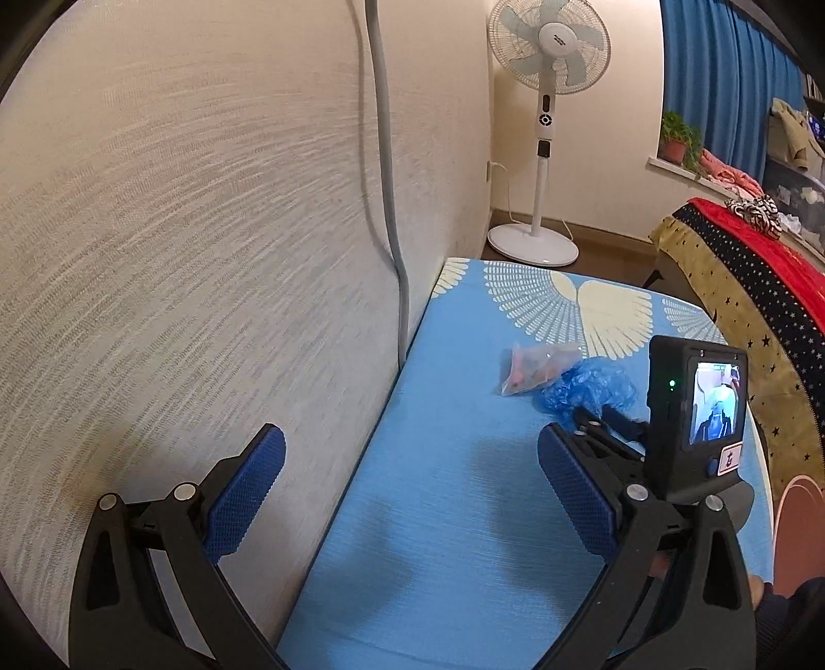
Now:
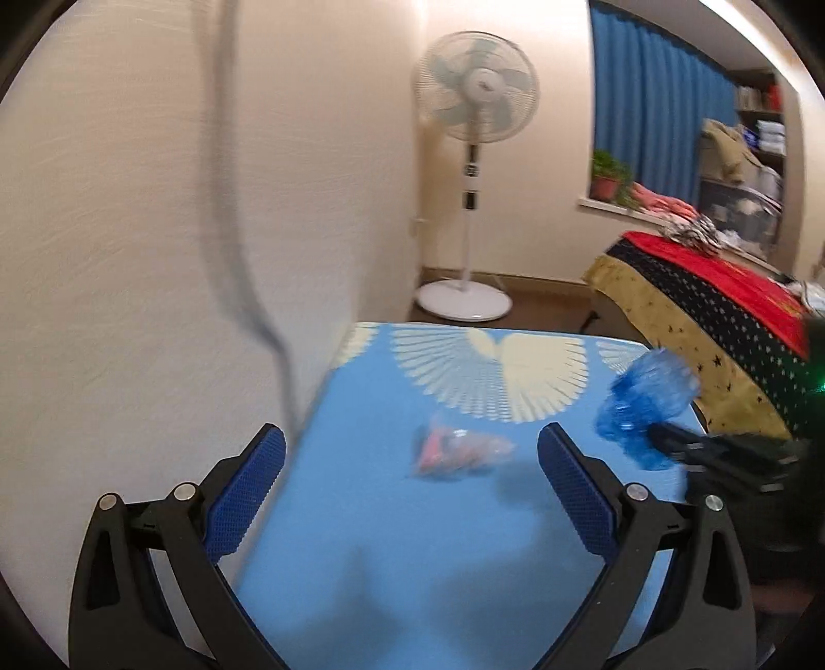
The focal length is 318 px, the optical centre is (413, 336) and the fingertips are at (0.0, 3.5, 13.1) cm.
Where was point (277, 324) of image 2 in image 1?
[401, 257]
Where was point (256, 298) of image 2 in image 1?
[389, 232]
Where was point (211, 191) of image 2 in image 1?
[360, 136]
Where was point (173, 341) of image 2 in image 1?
[334, 266]
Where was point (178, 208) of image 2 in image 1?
[338, 150]
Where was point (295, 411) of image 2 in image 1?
[405, 334]
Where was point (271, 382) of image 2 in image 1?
[395, 308]
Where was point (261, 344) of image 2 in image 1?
[391, 274]
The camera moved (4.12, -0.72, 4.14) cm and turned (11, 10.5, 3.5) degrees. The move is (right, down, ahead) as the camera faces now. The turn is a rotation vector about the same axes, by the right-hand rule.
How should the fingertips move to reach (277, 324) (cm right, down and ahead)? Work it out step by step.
Same point in image 1: (401, 257)
Lens distortion: too large to triangulate
Depth ≈ 23.5 cm
Right of the camera ≈ -10.8 cm
Down from the camera ≈ -0.9 cm
From the fingertips = (right, down, depth) − fingertips = (-10.8, -0.9, 23.5) − (0.0, 3.5, 13.1) = (-10.8, -4.4, 10.4) cm
Is that point where the fingertips would close? no
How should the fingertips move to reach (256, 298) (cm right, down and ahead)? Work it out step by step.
Same point in image 1: (389, 232)
Lens distortion: too large to triangulate
Depth ≈ 20.0 cm
Right of the camera ≈ -10.9 cm
Down from the camera ≈ -2.6 cm
From the fingertips = (right, down, depth) − fingertips = (-10.9, -2.6, 20.0) − (0.0, 3.5, 13.1) = (-10.9, -6.1, 6.9) cm
Is that point where the fingertips would close? no
